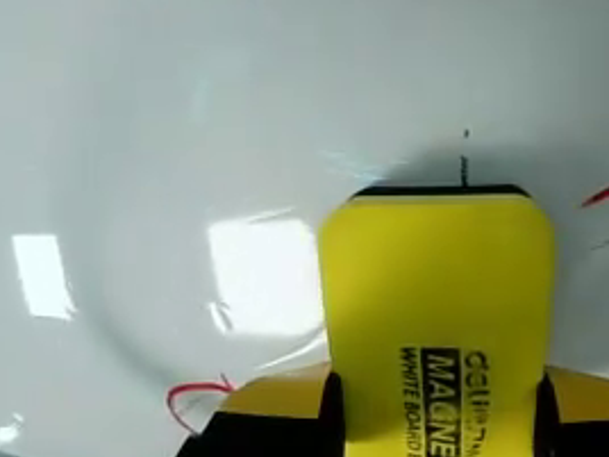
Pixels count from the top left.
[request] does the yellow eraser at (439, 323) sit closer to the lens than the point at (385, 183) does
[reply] yes
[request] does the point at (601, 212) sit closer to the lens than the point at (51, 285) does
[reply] yes
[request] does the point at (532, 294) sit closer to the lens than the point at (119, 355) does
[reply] yes
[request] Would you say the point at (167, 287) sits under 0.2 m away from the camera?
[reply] yes
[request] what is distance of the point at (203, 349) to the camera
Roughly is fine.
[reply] around 0.16 m
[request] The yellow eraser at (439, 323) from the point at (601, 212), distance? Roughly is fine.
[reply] around 0.05 m
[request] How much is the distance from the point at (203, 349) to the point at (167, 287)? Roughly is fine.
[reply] around 0.02 m
